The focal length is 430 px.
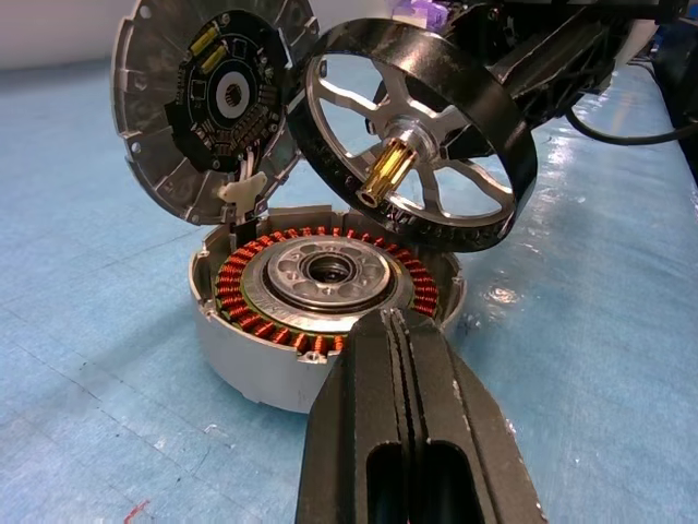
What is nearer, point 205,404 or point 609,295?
point 205,404

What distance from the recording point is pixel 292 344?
0.125m

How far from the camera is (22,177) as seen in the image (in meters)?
0.267

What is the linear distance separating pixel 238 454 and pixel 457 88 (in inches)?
4.61

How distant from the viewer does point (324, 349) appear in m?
0.126

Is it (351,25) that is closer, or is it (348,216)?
(351,25)

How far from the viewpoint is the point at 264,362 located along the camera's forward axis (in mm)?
121

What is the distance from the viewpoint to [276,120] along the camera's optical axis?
0.572ft

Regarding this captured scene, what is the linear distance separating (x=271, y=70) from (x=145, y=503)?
0.483 feet

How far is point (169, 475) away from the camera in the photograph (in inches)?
4.68

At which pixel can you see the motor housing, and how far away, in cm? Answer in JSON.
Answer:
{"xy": [250, 366], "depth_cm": 12.4}

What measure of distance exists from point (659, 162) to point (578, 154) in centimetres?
7.3

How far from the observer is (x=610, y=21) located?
0.135 m

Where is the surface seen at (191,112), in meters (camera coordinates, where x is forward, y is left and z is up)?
(0.139, 0.051, 0.050)

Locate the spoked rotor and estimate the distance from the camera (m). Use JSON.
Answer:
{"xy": [481, 119], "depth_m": 0.105}

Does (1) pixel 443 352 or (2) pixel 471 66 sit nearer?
(1) pixel 443 352

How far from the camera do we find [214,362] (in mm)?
136

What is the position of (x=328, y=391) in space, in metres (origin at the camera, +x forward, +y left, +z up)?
(0.073, 0.003, -0.021)

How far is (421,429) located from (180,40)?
12.4cm
